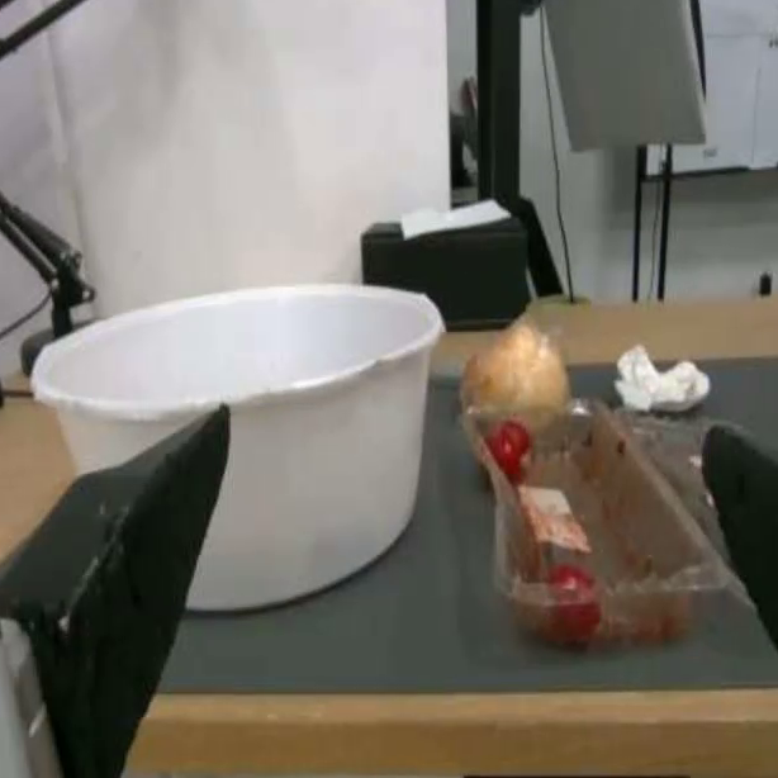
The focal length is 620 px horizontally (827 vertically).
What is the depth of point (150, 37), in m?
0.81
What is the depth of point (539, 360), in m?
0.47
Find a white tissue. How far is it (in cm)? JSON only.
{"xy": [646, 390], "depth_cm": 48.9}
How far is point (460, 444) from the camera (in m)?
0.48
